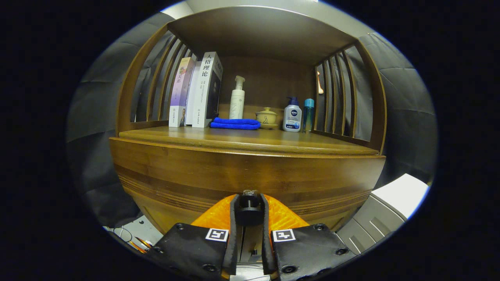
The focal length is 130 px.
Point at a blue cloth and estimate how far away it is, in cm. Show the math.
Position in the image: (240, 124)
Endpoints: (210, 122), (260, 125)
Apparent size = √((260 − 210)² + (125 − 122)²) = 50 px
Real size ≈ 13.3 cm
Distance from the camera = focal length × real size / apparent size = 130 × 13.3 / 50 = 34.6 cm
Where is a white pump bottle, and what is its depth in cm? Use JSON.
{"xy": [238, 93], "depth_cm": 37.0}
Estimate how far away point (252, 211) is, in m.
0.117
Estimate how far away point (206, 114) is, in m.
0.320
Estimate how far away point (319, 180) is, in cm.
16.3
